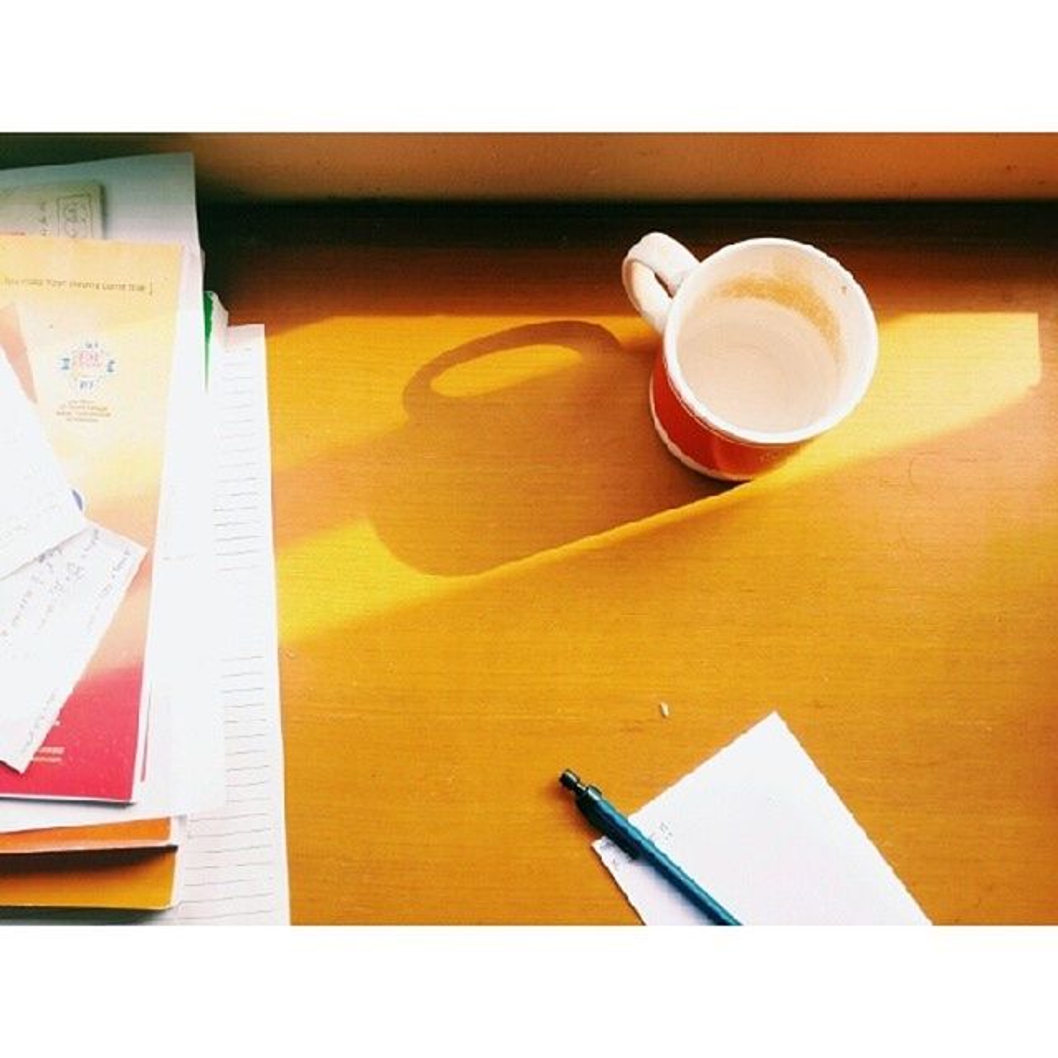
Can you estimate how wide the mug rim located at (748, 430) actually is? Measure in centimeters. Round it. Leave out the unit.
8

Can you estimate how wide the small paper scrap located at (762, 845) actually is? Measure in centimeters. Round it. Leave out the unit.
8

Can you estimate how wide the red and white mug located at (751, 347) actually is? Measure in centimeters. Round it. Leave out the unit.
10

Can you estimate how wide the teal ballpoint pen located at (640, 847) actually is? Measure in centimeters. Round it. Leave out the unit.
1

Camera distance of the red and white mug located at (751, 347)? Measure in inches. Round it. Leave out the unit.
31

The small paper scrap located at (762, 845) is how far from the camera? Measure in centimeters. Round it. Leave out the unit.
77

